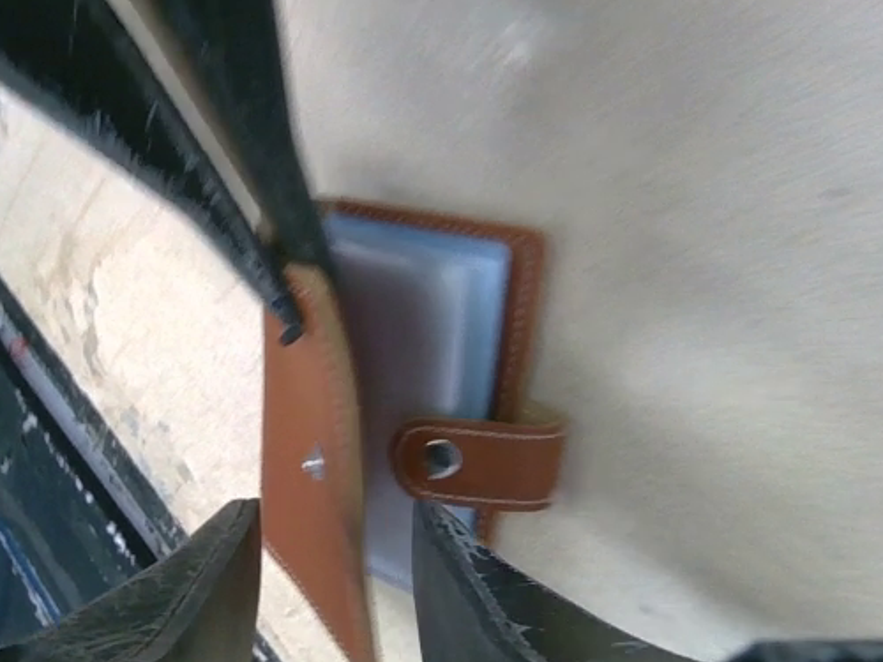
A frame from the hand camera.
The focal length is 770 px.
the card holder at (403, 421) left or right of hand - Right.
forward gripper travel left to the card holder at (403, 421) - 40 mm.
